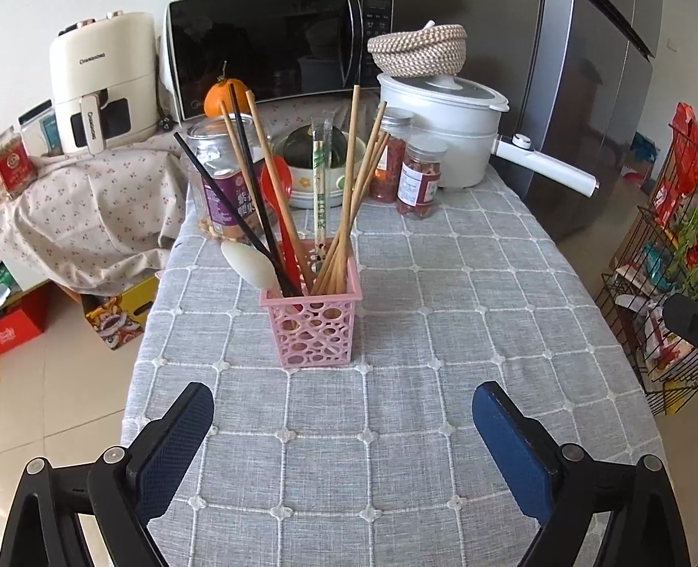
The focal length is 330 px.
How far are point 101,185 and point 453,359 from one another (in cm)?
65.8

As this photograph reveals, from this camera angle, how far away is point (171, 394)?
274 millimetres

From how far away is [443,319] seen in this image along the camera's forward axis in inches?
14.09

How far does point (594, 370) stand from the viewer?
29.9 cm

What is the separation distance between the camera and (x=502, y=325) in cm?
35.2

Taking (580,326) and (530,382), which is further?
(580,326)

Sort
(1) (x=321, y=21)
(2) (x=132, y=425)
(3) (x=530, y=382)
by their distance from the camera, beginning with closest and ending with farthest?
(2) (x=132, y=425), (3) (x=530, y=382), (1) (x=321, y=21)

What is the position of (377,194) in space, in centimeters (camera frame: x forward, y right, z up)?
(51.4, 4.7, 14.5)

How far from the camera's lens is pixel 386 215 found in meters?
0.49

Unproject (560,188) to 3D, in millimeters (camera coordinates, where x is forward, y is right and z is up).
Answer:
(726, 577, 265)

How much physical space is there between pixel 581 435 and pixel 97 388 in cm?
89.4

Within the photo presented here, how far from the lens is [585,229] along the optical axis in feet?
3.70

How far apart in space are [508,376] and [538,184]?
554 millimetres

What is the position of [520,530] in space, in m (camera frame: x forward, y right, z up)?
(0.188, 0.149, -0.210)

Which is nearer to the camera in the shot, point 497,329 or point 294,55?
point 497,329

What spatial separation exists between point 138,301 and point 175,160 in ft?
1.07

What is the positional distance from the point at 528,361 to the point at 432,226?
250 mm

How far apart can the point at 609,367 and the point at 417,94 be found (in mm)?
468

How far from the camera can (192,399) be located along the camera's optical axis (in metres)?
0.09

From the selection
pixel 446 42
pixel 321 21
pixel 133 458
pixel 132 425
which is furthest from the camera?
pixel 321 21

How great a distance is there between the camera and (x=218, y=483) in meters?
0.22

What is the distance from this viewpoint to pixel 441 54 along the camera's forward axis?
406 millimetres

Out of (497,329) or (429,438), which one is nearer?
(429,438)
